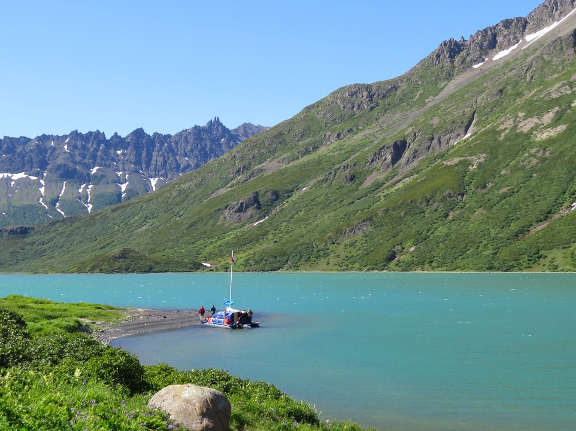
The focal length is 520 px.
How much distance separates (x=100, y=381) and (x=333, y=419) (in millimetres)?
13586

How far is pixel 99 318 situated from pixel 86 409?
228 feet

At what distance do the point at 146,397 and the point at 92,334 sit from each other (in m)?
45.7

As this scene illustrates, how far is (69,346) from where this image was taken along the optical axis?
25.7 m

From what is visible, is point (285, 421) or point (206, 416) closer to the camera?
point (206, 416)

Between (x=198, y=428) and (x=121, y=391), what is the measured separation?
4104 mm

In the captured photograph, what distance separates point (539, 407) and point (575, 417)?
241 cm

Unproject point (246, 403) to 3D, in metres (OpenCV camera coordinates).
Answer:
(-1.73, 8.13, 22.60)

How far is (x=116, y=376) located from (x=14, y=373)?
547 centimetres

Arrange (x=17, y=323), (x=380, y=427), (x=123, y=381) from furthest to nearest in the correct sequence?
(x=17, y=323), (x=380, y=427), (x=123, y=381)

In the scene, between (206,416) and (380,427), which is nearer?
(206,416)

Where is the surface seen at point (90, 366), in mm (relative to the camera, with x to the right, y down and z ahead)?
(-7664, 5909, 20907)

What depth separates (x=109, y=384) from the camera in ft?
63.3

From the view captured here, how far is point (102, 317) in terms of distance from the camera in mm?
80121

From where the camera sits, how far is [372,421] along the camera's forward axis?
2775 centimetres

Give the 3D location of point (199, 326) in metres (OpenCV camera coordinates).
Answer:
(-12.79, 16.31, 77.01)

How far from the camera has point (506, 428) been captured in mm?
26153

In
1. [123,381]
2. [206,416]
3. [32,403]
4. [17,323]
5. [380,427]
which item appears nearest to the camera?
[32,403]

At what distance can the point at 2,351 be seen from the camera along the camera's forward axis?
20600mm

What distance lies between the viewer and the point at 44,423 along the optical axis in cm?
1076

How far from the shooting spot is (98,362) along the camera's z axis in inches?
836

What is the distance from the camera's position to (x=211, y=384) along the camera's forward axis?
25186mm

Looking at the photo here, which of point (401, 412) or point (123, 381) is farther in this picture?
point (401, 412)
